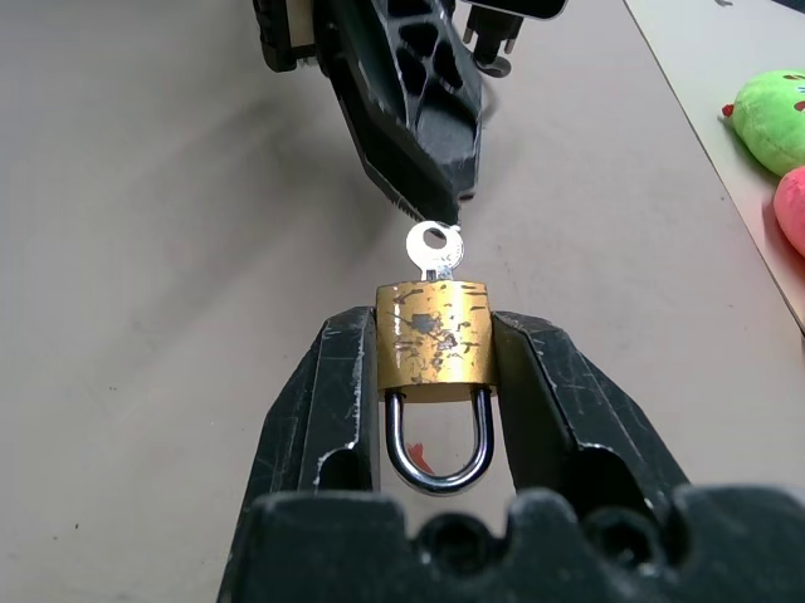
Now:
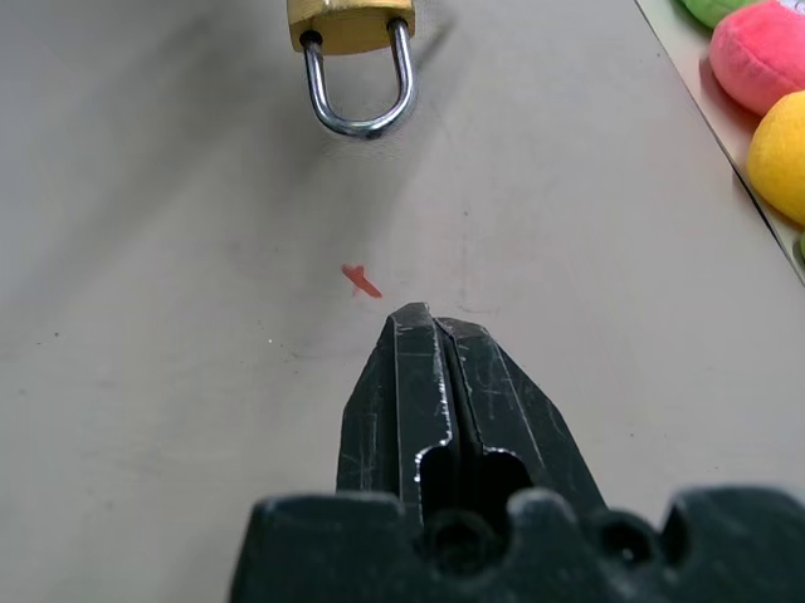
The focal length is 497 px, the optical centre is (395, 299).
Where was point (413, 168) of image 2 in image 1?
hidden
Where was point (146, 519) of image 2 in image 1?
out of view
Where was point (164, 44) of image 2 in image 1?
[229, 161]
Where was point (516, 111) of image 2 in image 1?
[574, 249]
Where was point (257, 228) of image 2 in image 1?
hidden
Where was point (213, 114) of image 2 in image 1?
[268, 241]
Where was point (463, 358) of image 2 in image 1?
on the gripper
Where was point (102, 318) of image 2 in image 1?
[127, 478]
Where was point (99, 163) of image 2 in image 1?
[149, 292]
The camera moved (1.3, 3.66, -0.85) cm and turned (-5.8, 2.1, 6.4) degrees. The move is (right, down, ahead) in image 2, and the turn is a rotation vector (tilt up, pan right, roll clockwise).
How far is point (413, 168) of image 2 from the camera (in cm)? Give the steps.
Same point in image 1: hidden, so can't triangulate
Estimated depth ~ 20.8 cm
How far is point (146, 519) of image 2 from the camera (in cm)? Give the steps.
Same point in image 1: out of view, so can't triangulate
Estimated depth ~ 11.7 cm
